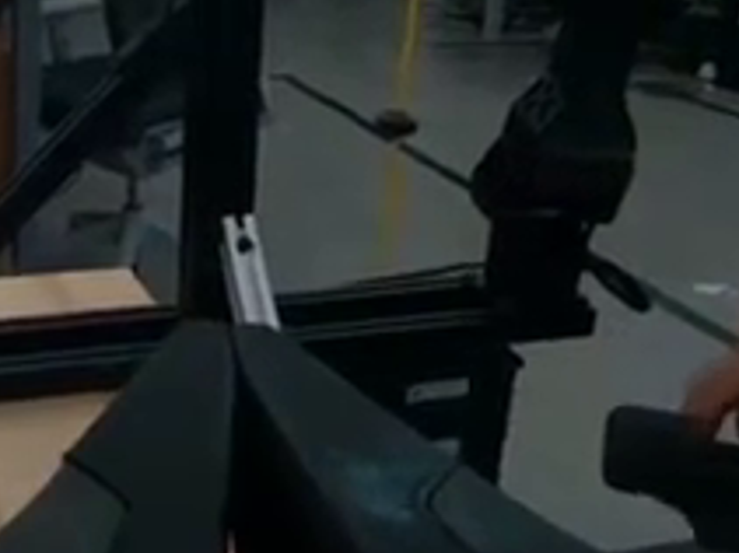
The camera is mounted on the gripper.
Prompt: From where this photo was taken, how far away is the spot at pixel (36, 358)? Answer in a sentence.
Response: In this image, the depth of the spot at pixel (36, 358) is roughly 67.9 cm.

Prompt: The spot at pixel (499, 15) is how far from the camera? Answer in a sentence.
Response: The distance between the lens and the spot at pixel (499, 15) is 500.9 cm.

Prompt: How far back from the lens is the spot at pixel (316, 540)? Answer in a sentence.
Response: The distance between the lens and the spot at pixel (316, 540) is 7.5 cm.

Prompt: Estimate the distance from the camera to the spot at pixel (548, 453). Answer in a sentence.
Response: The spot at pixel (548, 453) appears at a camera distance of 228.3 cm.

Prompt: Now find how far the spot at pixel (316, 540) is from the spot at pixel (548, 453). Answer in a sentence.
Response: Between the spot at pixel (548, 453) and the spot at pixel (316, 540), the distance is 225.3 cm.

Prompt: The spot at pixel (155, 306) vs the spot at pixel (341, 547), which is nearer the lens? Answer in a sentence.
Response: Comparing how far the spot at pixel (155, 306) and the spot at pixel (341, 547) are from the camera, the nearer is the spot at pixel (341, 547).

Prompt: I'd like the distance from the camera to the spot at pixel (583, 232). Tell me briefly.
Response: The spot at pixel (583, 232) sits 81.2 cm from the camera.

